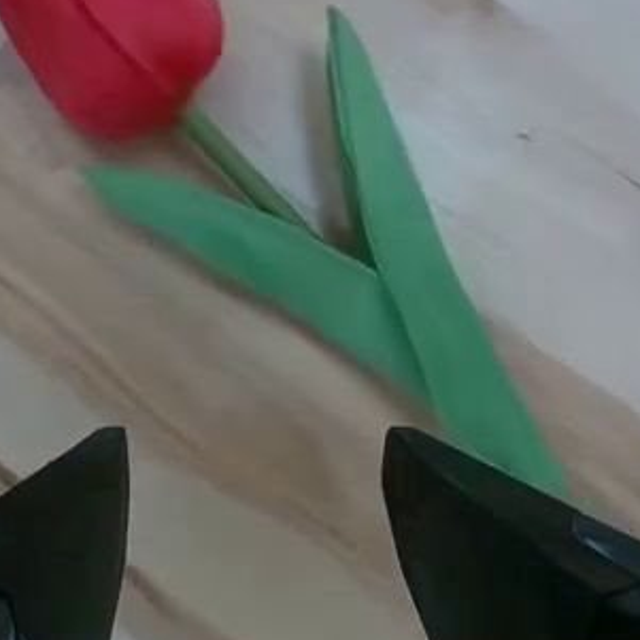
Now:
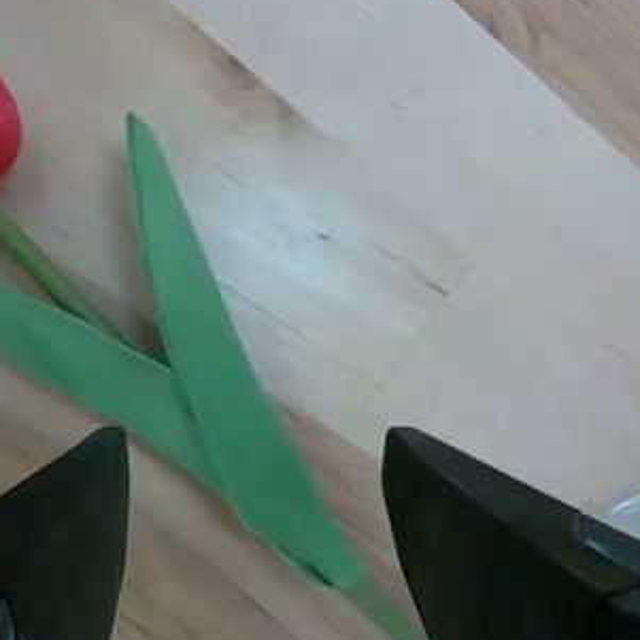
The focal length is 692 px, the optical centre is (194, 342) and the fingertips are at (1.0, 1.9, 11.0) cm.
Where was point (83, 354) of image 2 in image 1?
[290, 259]
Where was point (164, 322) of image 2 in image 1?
[370, 225]
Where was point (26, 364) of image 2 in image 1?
[231, 271]
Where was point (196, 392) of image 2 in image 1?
[403, 296]
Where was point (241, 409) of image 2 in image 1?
[445, 314]
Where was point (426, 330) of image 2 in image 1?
[629, 233]
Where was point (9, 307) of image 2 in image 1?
[216, 212]
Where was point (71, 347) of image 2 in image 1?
[277, 252]
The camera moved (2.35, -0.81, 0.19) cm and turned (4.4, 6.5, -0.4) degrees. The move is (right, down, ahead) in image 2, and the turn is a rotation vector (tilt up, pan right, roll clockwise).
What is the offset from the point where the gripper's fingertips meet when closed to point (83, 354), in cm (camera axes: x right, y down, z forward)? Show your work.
Same point in image 1: (290, 259)
Lens distortion: small
Corrected for the turn = (290, 259) rotated by (-4.4, -6.5, 0.4) degrees = (211, 313)
Parallax in x = 211 - 83 = 128 px
Pixels from centre = 211 - 194 = 17 px
Depth = (focal length * move right - pixels from centre * move ahead) / parallax = (692 * 2.35 - 17 * 0.19) / 128 = (1626.2 - 3.23) / 128 = 1622.97 / 128 = 12.7 cm
Right of the camera = (x - centre x) * depth / focal length = (83 - 194) * 12.7 / 692 = -2.0 cm
Down from the camera = (y - centre y) * depth / focal length = (354 - 342) * 12.7 / 692 = 0.2 cm
Offset = (right, down, depth) - fingertips = (-2.0, 0.2, 12.7) - (1.0, 1.9, 11.0) = (-3.0, -1.7, 1.7) cm
Between the fingers? no
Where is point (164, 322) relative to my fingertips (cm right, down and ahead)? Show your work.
Same point in image 1: (370, 225)
Lens distortion: small
Corrected for the turn = (370, 225) rotated by (-4.4, -6.5, 0.4) degrees = (288, 282)
Parallax in x = 288 - 164 = 124 px
Pixels from centre = 288 - 194 = 94 px
Depth = (focal length * move right - pixels from centre * move ahead) / parallax = (692 * 2.35 - 94 * 0.19) / 124 = (1626.2 - 17.86) / 124 = 1608.34 / 124 = 13.0 cm
Right of the camera = (x - centre x) * depth / focal length = (164 - 194) * 13.0 / 692 = -0.6 cm
Down from the camera = (y - centre y) * depth / focal length = (322 - 342) * 13.0 / 692 = -0.4 cm
Offset = (right, down, depth) - fingertips = (-0.6, -0.4, 13.0) - (1.0, 1.9, 11.0) = (-1.6, -2.3, 2.0) cm
Between the fingers? no
